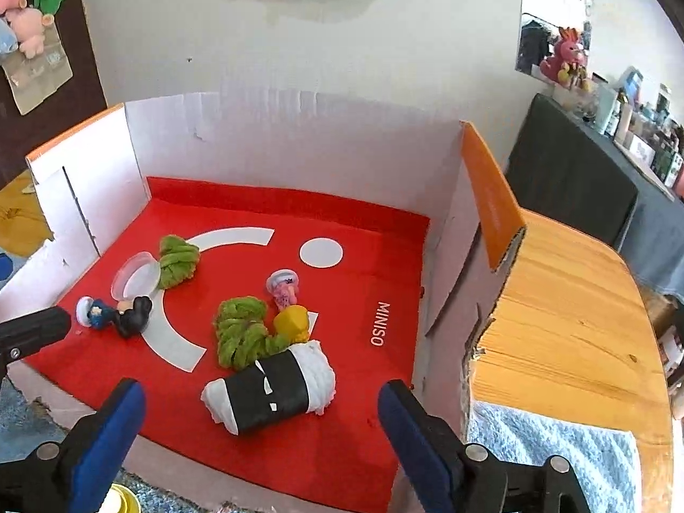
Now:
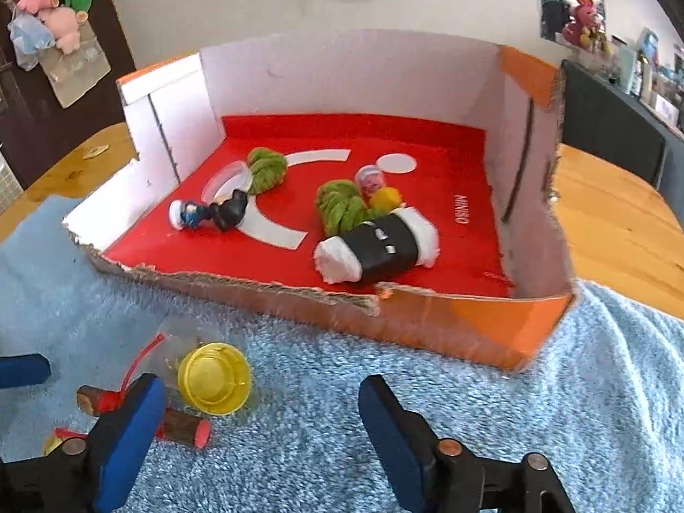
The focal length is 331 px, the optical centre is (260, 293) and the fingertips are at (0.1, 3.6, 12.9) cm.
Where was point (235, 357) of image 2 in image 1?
[127, 491]
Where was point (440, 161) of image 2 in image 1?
[372, 251]
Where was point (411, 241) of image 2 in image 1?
[301, 392]
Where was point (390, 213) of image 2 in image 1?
[288, 350]
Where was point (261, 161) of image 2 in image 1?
[170, 255]
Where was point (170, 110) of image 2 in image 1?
[87, 180]
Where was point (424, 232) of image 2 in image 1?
[318, 379]
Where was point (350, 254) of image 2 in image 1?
[230, 411]
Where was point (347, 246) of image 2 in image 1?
[229, 400]
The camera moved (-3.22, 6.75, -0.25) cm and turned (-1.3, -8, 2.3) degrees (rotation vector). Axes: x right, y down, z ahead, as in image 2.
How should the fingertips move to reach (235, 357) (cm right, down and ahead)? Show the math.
In image 1: (127, 491)
Lens distortion: too large to triangulate
Depth: about 14.0 cm
Right of the camera = (x - centre x) * depth / focal length = (235 - 260) * 14.0 / 331 = -1.1 cm
Down from the camera = (y - centre y) * depth / focal length = (357 - 293) * 14.0 / 331 = 2.7 cm
From the fingertips = (right, down, depth) - fingertips = (-1.1, 2.7, 14.0) - (0.1, 3.6, 12.9) = (-1.2, -0.9, 1.1) cm
If I closed now, would that point be between the fingertips? maybe
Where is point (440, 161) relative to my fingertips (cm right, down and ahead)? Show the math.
In image 1: (372, 251)
Lens distortion: too large to triangulate
Depth: about 22.8 cm
Right of the camera: about 14.9 cm
Down from the camera: about -10.9 cm
From the fingertips = (right, down, depth) - fingertips = (14.9, -10.9, 22.8) - (0.1, 3.6, 12.9) = (14.8, -14.5, 9.9) cm
If I closed now, would that point be between the fingertips? no
